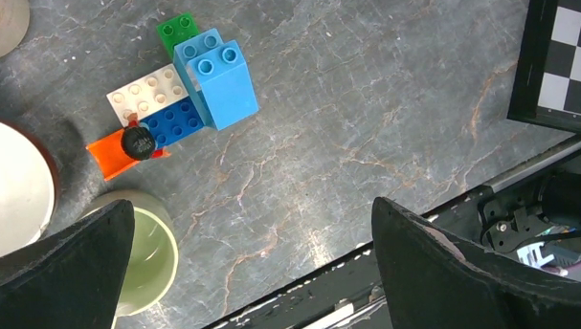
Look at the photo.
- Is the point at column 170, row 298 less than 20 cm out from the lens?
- No
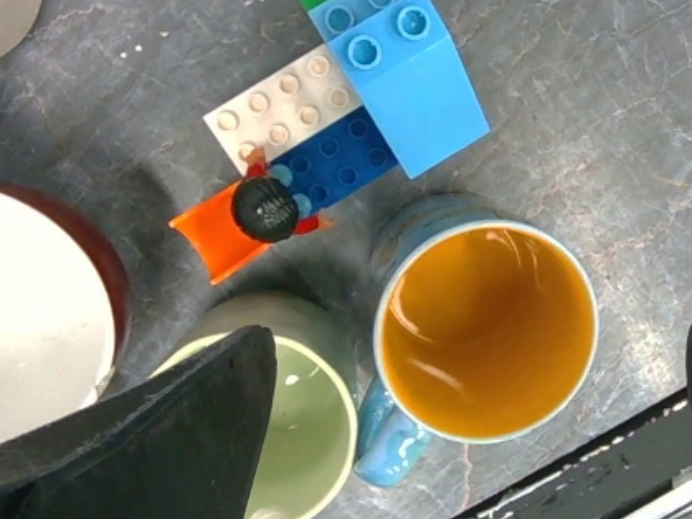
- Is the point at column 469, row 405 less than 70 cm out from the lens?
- Yes
